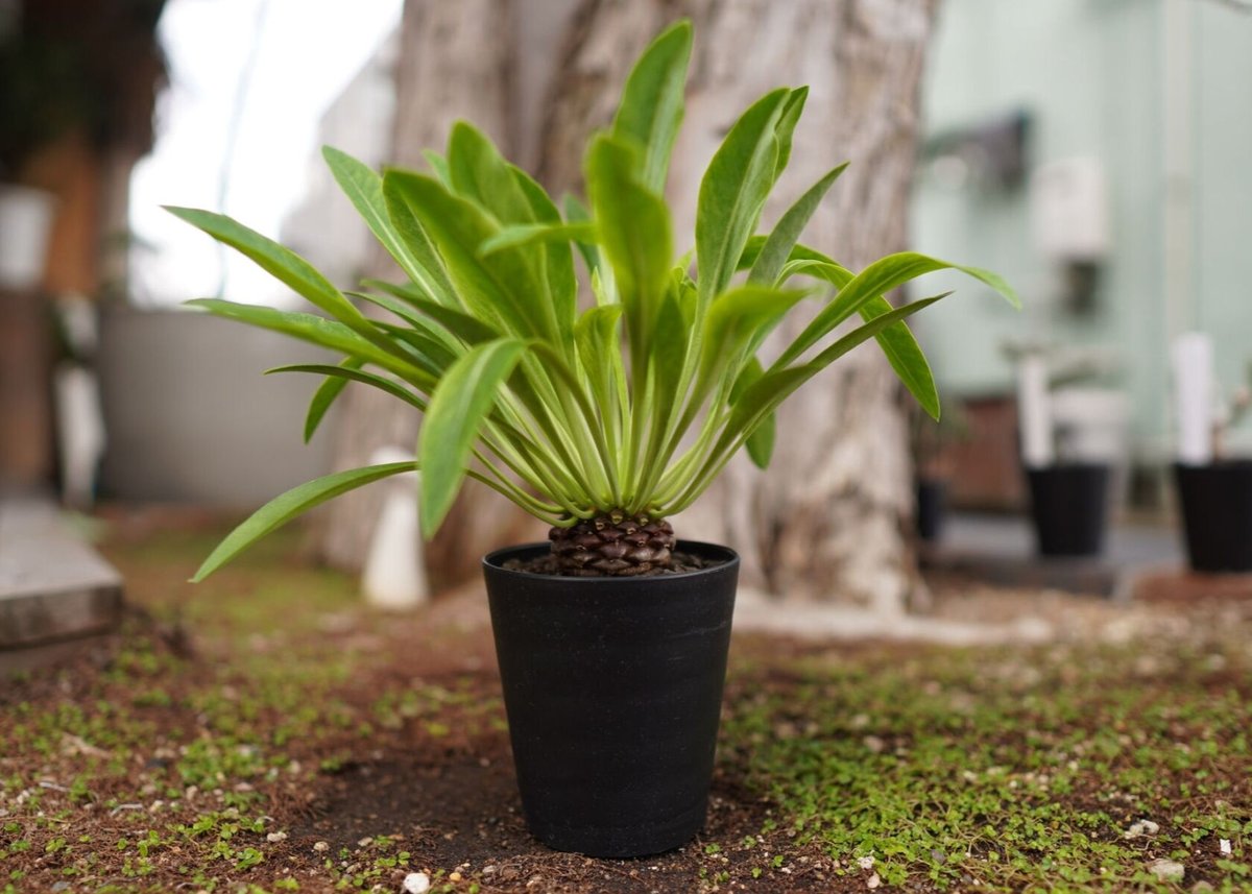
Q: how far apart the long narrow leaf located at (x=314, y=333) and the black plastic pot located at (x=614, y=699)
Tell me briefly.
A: Around 20.9 cm, point to point.
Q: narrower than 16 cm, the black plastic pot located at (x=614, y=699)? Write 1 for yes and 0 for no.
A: 1
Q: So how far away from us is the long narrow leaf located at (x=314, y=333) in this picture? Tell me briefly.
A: It's roughly 51.2 cm from the lens.
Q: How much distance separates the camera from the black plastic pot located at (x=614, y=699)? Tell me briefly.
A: I'd say 55.5 cm.
